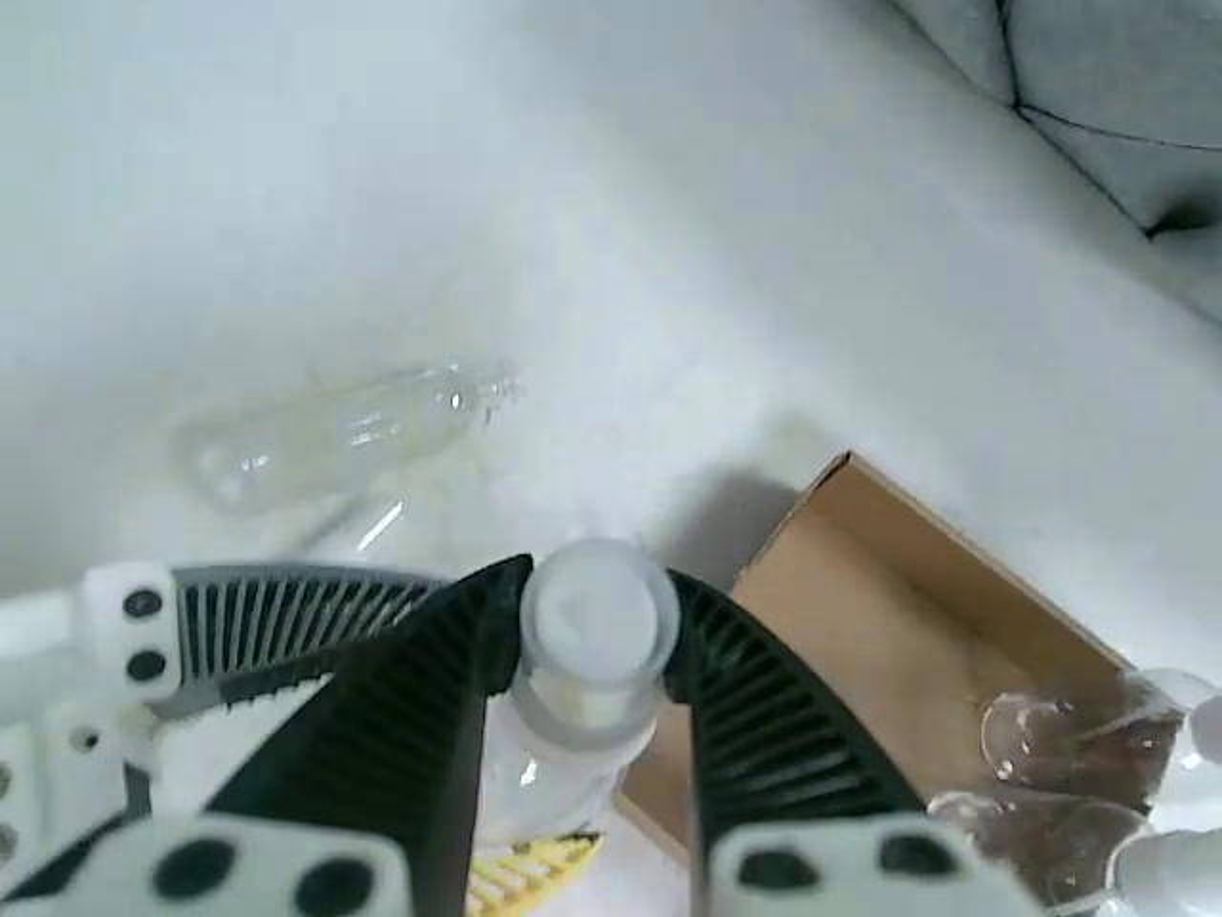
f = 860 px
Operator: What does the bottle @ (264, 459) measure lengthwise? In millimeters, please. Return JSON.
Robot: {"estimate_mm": 120}
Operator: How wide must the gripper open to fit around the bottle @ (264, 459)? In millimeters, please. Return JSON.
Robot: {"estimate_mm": 42}
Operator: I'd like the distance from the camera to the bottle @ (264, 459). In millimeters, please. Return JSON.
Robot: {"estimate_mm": 339}
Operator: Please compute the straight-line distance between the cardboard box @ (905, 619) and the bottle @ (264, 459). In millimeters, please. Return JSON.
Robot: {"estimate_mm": 261}
